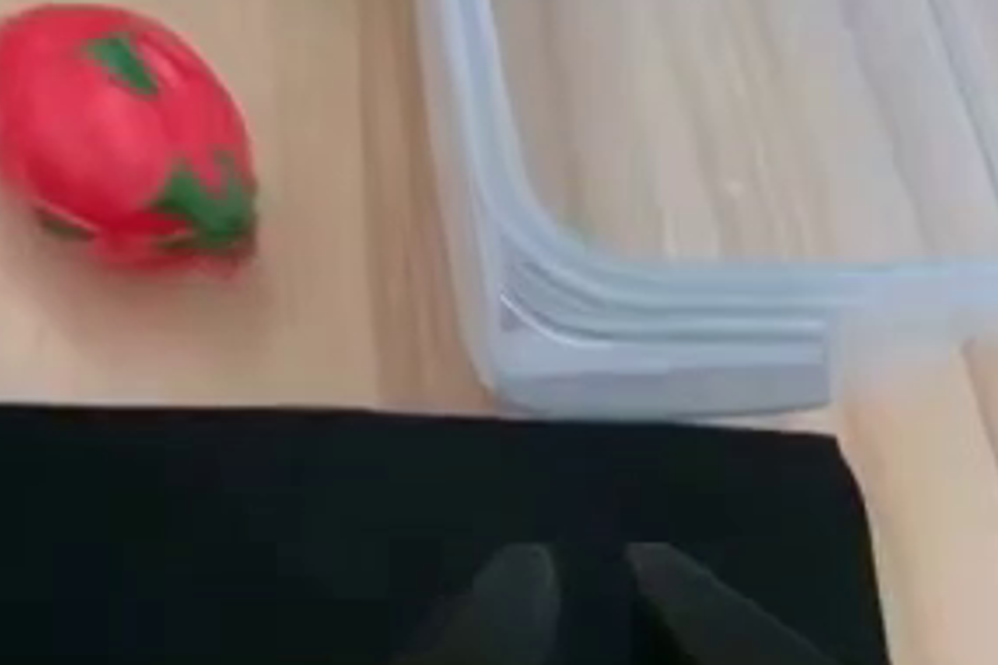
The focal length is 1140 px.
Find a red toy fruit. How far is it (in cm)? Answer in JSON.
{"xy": [99, 110], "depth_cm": 20.4}
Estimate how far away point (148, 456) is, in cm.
22.3
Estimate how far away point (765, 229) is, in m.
0.283
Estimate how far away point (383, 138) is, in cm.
27.1
